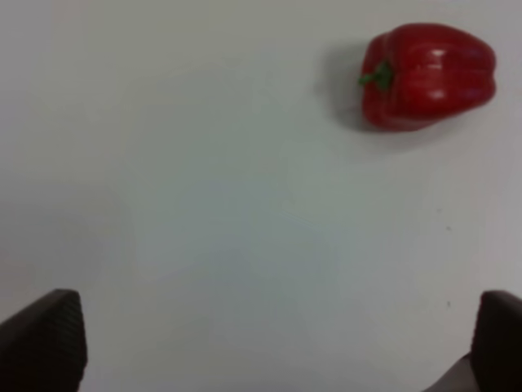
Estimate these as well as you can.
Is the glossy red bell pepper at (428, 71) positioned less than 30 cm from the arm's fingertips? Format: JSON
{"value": true}
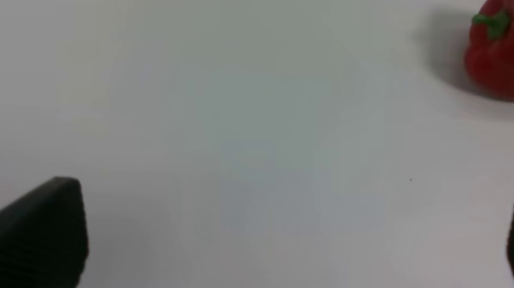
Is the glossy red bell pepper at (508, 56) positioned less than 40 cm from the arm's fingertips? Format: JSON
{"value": true}
